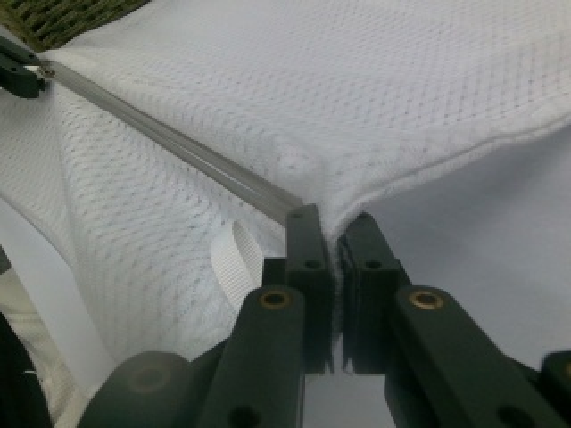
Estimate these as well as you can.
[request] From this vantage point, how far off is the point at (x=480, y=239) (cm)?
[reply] 18 cm
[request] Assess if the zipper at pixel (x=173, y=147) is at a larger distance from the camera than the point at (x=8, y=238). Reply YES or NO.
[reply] NO
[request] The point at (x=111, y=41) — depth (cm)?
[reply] 36 cm
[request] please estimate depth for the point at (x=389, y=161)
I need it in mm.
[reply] 136 mm
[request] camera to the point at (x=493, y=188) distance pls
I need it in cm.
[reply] 19 cm
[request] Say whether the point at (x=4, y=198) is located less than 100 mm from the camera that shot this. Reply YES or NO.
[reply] NO
